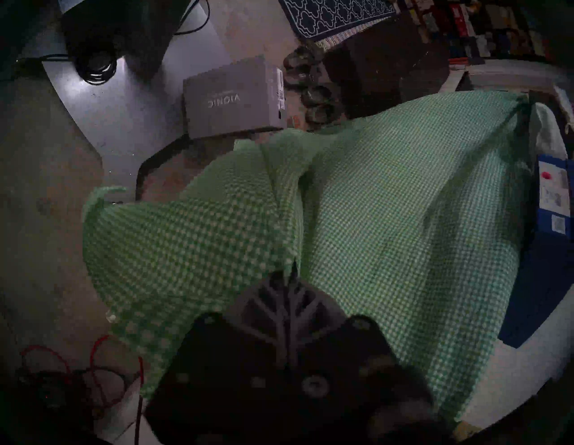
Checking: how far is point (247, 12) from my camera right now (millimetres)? It's 764 millimetres away.
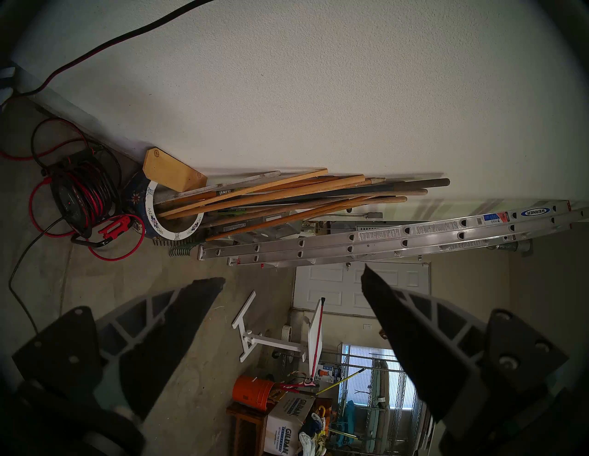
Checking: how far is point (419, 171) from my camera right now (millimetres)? It's 935 millimetres away.
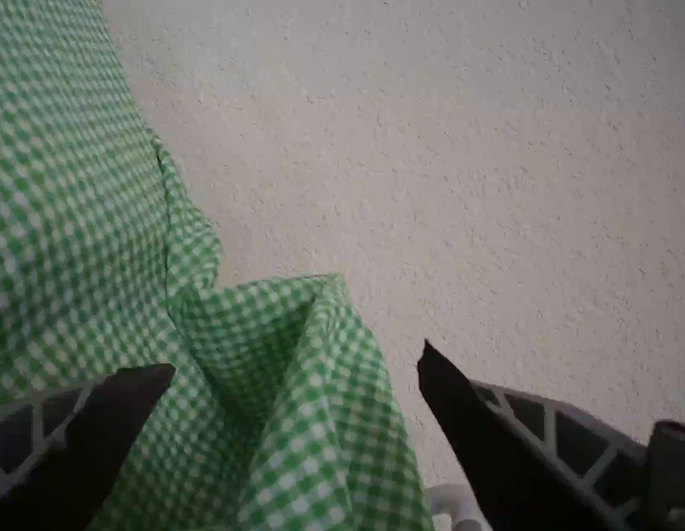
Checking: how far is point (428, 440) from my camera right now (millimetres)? It's 259 millimetres away.
